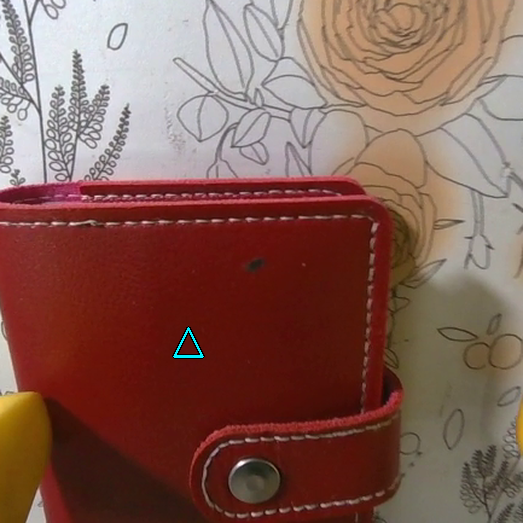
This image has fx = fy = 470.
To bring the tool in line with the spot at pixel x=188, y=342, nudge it left.
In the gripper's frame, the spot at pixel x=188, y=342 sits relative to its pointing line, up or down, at 1.8 centimetres up.
